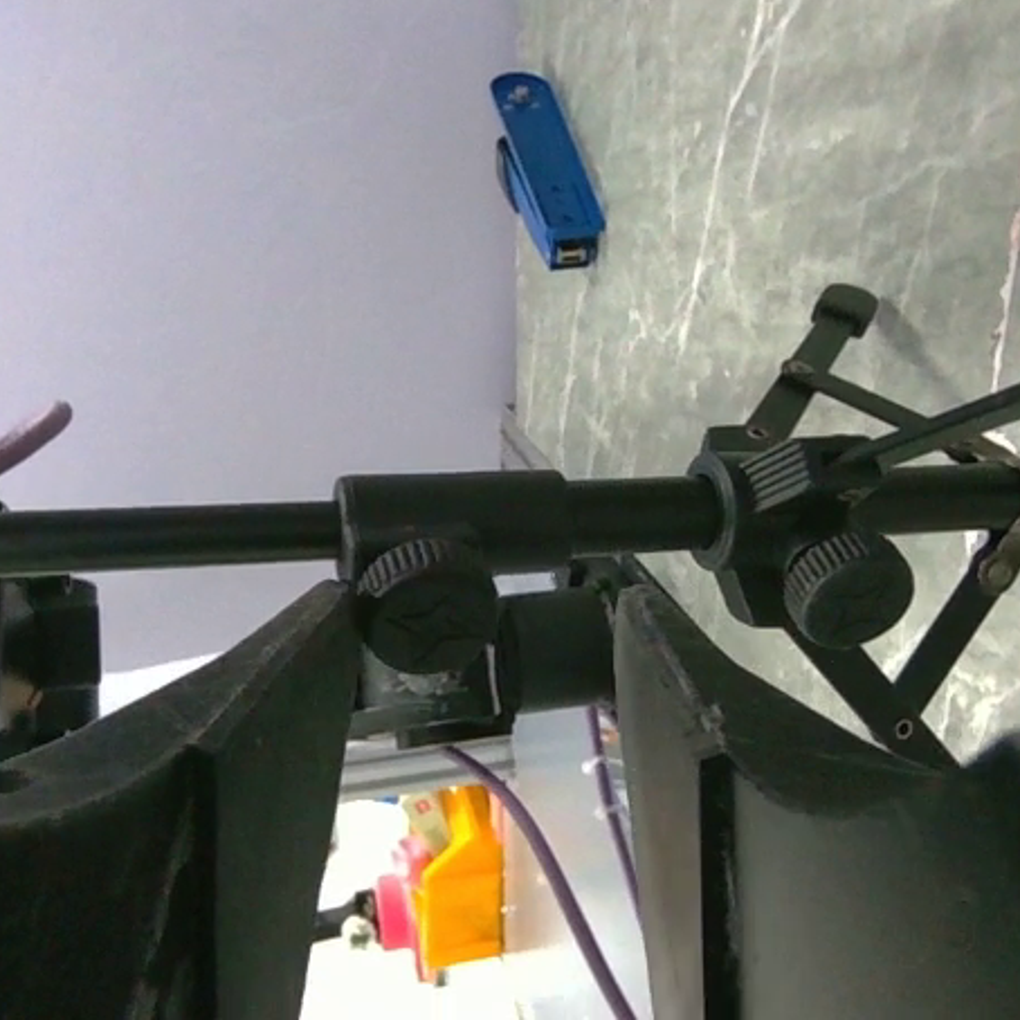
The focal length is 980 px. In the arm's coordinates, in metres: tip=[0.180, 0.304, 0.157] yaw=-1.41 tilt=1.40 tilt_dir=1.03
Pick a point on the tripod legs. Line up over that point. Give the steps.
Tripod legs: at (996, 502)
Where the gripper would land: (883, 572)
Offset right in the image: about -0.020 m (measured parallel to the ground, though from here the point appears right of the landing spot)
Offset up in the image: about 0.006 m
Image right, in the arm's axes = (cos(yaw), sin(yaw)) = (cos(-1.41), sin(-1.41)) = (0.160, -0.987)
Image up, in the arm's axes = (-sin(yaw), cos(yaw)) = (0.987, 0.160)
Move = offset right * image right + offset up * image up = -0.020 * (0.160, -0.987) + 0.006 * (0.987, 0.160) = (0.003, 0.021) m
Goal = tip + move = (0.180, 0.304) + (0.003, 0.021) = (0.183, 0.325) m
Length of the move = sqrt(0.003^2 + 0.021^2) = 0.021 m
Already lined up (within 0.02 m)? 0.021 >= 0.02, so no
